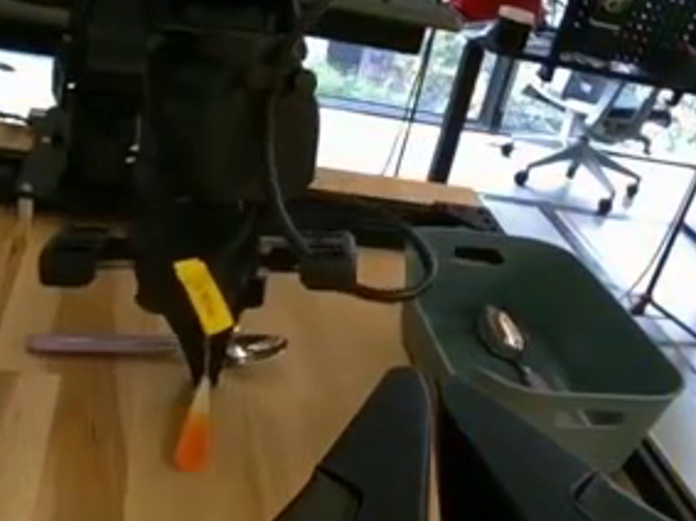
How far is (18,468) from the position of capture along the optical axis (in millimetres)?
419

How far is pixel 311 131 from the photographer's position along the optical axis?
1.269 ft

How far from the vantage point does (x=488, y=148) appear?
3748 millimetres

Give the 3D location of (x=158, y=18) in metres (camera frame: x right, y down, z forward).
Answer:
(-0.094, -0.121, 0.401)

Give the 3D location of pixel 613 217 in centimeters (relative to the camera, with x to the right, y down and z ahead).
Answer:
(120.9, -19.5, 359.0)

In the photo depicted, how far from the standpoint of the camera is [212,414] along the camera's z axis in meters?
0.49

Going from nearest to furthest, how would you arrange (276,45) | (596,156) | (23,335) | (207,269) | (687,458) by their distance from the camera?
1. (276,45)
2. (207,269)
3. (23,335)
4. (687,458)
5. (596,156)

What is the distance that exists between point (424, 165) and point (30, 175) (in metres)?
2.79

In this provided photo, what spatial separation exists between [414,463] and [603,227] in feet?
11.76

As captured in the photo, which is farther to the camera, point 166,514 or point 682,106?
point 682,106

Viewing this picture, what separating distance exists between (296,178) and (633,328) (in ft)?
0.94

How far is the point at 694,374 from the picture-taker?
251.2cm

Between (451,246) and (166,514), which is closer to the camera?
(166,514)

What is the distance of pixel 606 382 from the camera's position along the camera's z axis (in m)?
0.56

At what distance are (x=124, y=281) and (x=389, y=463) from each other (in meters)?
0.55

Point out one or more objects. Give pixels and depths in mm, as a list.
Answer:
- lavender-handled utensil [99, 345]: 521 mm

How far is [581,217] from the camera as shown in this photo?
11.507 ft

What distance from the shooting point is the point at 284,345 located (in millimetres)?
553
